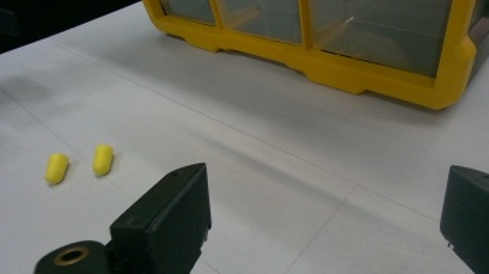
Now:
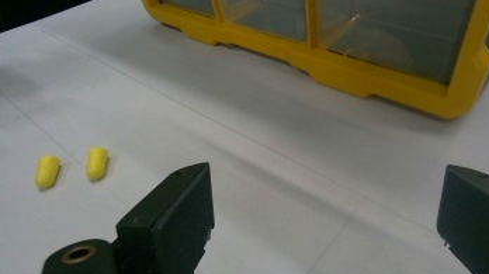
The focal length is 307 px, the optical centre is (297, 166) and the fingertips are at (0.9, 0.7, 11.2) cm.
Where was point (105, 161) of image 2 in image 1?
[110, 158]
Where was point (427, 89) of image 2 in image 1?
[416, 81]
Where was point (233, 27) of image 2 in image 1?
[233, 34]
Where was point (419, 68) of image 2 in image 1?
[409, 63]
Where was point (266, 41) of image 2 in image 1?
[264, 45]
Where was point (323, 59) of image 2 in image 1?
[318, 59]
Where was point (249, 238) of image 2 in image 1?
[245, 224]
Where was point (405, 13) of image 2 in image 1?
[392, 12]
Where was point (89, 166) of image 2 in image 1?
[95, 162]
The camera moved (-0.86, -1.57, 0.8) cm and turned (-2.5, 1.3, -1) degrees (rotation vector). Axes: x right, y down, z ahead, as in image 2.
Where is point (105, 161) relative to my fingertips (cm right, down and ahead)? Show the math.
Same point in image 1: (110, 158)
Lens distortion: small
With the camera's turn undone = (110, 158) rotated by (2.5, -1.3, 1) degrees = (100, 141)
Shift in y = 141 - 161 = -20 px
Pixels from centre = 141 - 166 = -25 px
Depth = (focal length · move down - pixels from centre · move ahead) / shift = (307 · (-1.57) - (-25) · 0.8) / (-20) = (-481.99 - (-20)) / (-20) = -461.99 / (-20) = 23.1 cm
Right of the camera ≈ -14.6 cm
Down from the camera ≈ -0.4 cm
Offset = (right, down, depth) - fingertips = (-14.6, -0.4, 23.1) - (0.9, 0.7, 11.2) = (-15.5, -1.1, 11.9) cm
Between the fingers? no
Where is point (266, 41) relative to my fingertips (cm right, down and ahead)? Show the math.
Same point in image 1: (264, 45)
Lens distortion: small
With the camera's turn undone = (264, 45) rotated by (2.5, -1.3, 1) degrees = (259, 28)
Shift in y = 28 - 41 = -13 px
Pixels from centre = 28 - 166 = -138 px
Depth = (focal length · move down - pixels from centre · move ahead) / shift = (307 · (-1.57) - (-138) · 0.8) / (-13) = (-481.99 - (-110.4)) / (-13) = -371.59 / (-13) = 28.6 cm
Right of the camera ≈ -2.9 cm
Down from the camera ≈ -11.8 cm
Offset = (right, down, depth) - fingertips = (-2.9, -11.8, 28.6) - (0.9, 0.7, 11.2) = (-3.8, -12.5, 17.4) cm
Between the fingers? no
